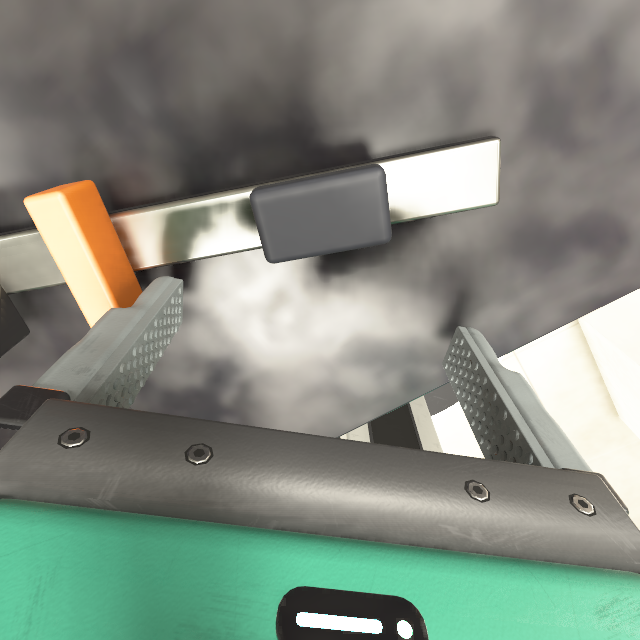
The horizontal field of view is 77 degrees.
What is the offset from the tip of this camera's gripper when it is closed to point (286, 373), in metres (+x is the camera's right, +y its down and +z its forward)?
(-0.016, 0.024, 0.030)

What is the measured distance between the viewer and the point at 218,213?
5.87 inches

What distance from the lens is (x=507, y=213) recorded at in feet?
0.52

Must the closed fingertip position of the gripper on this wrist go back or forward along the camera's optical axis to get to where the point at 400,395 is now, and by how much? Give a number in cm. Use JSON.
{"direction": "forward", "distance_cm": 3.6}

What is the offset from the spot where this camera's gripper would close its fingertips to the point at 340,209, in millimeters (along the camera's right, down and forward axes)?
(7, -38, -34)

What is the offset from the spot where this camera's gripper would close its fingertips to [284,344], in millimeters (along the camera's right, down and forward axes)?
(-17, 10, 22)

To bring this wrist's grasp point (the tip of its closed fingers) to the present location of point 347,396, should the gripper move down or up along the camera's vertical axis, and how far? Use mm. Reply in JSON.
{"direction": "down", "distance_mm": 37}

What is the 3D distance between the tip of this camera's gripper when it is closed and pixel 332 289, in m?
0.02

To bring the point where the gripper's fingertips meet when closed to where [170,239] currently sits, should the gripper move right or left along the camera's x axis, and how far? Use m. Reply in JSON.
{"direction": "left", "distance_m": 0.057}

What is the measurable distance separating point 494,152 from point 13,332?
0.20 metres

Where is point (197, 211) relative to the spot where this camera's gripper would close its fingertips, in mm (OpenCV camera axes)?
(-46, -42, -16)

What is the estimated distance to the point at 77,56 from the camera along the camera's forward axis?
0.433ft

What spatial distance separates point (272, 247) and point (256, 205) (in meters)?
0.01

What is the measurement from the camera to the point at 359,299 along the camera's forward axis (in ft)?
0.57

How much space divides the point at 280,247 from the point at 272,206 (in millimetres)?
14

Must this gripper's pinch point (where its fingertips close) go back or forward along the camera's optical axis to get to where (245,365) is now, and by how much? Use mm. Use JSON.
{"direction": "forward", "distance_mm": 27}

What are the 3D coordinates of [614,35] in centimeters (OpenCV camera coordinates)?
(9.5, -9.2, 12.9)

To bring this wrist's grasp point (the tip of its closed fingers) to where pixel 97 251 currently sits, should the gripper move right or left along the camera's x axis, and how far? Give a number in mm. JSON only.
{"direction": "left", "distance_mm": 77}

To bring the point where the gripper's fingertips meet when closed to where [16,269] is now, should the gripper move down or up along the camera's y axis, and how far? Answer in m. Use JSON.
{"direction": "up", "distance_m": 0.022}

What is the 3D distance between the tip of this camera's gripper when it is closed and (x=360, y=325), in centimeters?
2.5
